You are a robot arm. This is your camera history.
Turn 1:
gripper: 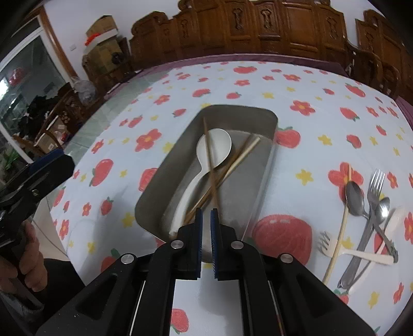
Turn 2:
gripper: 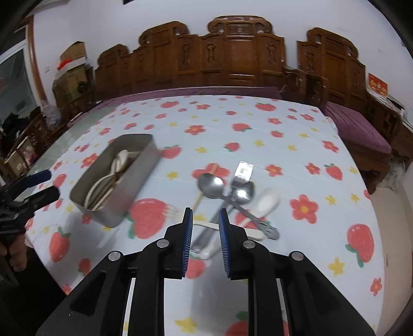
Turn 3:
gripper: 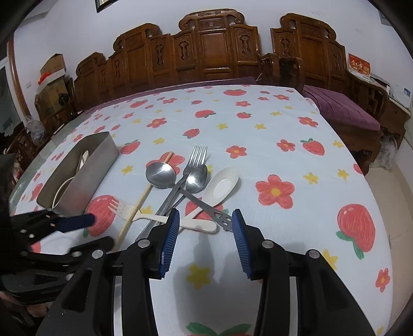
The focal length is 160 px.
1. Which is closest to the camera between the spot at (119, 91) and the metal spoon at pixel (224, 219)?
The metal spoon at pixel (224, 219).
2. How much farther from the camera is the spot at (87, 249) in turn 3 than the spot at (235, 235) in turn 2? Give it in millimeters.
20 mm.
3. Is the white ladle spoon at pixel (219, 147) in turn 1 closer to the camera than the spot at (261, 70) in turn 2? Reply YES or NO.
YES.
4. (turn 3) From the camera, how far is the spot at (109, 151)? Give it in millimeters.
Approximately 281 mm.
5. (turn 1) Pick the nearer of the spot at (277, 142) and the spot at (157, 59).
The spot at (277, 142).
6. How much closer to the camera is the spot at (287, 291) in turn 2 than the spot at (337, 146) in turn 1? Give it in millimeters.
148 mm.
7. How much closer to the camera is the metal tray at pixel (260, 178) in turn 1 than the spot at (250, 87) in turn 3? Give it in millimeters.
323 mm.
